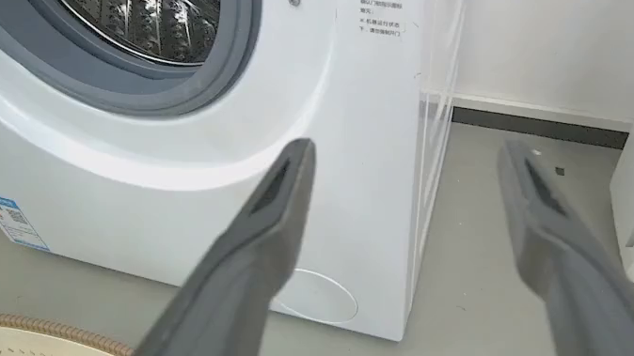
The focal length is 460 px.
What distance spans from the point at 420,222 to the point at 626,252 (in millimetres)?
346

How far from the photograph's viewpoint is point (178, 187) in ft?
1.748

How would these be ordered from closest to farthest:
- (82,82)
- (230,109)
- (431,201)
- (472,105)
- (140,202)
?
(230,109) → (82,82) → (140,202) → (431,201) → (472,105)

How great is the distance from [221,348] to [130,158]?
52.7cm

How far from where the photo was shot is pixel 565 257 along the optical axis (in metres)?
0.076

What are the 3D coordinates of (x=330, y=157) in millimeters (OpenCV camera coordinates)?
(13, -19, 417)

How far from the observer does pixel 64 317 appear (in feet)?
2.357

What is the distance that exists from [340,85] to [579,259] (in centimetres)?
30.0

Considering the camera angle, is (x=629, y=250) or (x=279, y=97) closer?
(x=279, y=97)

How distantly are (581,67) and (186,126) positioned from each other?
693 mm

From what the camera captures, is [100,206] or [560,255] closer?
[560,255]

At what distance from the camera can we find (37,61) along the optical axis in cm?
51.1

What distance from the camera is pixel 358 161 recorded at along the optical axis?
0.410m

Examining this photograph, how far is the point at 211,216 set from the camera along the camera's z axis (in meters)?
0.546

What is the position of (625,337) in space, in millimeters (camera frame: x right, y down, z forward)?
(44, 23, 63)

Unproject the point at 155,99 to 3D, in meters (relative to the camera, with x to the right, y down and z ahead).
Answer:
(-0.156, -0.079, 0.481)

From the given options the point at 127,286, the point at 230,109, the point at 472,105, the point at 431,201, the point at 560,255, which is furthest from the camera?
the point at 472,105

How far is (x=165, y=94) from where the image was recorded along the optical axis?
471 millimetres

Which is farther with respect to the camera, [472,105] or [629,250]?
[472,105]

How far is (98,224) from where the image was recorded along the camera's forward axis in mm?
654

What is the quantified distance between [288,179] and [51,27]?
0.550 meters

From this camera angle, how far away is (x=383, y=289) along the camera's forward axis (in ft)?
1.749

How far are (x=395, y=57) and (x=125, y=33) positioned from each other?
0.417 meters
